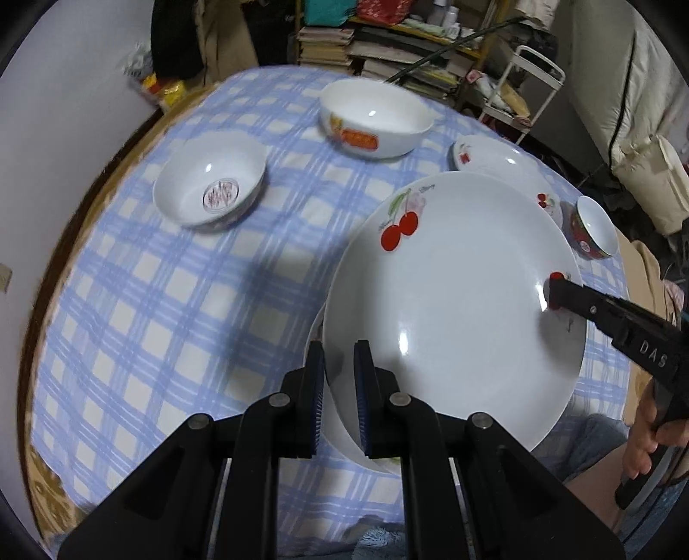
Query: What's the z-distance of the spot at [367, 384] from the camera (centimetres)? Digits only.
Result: 8.6
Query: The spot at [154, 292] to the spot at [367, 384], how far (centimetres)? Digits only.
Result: 22.6
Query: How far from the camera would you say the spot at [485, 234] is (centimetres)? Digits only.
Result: 15.6
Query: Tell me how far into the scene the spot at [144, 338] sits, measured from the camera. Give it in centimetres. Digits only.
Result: 19.2
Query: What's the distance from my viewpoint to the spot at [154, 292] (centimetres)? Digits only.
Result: 20.9
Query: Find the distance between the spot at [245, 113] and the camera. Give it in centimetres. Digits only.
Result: 30.3
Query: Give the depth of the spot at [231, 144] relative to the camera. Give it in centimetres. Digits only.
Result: 22.9
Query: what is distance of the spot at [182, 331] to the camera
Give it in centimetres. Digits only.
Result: 20.0
